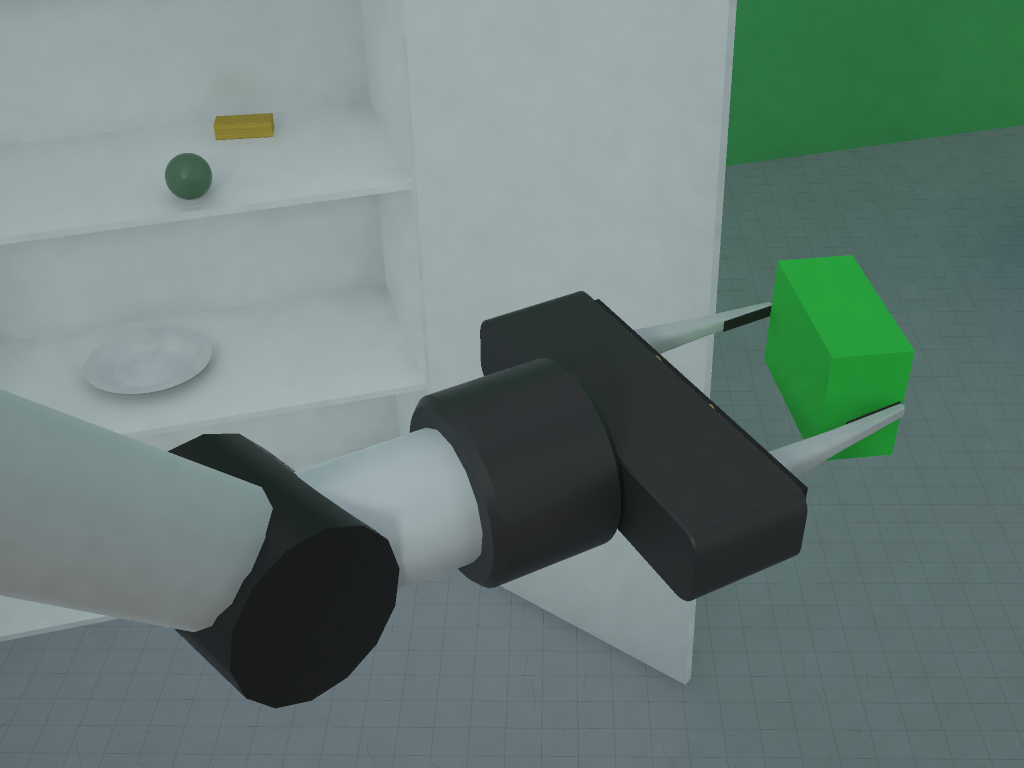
Q: Tell me the distance from the camera to the block at (835,350). A rough figure will do.
A: 48 centimeters
Q: Tell me the distance from the camera to the spot at (998,278). A rough figure will do.
A: 266 centimeters
Q: Tell me the distance from the camera to the spot at (223,664). A rough figure will do.
A: 39 centimeters
Q: Tell me the distance from the camera to the spot at (742,514). A rough figure will do.
A: 42 centimeters
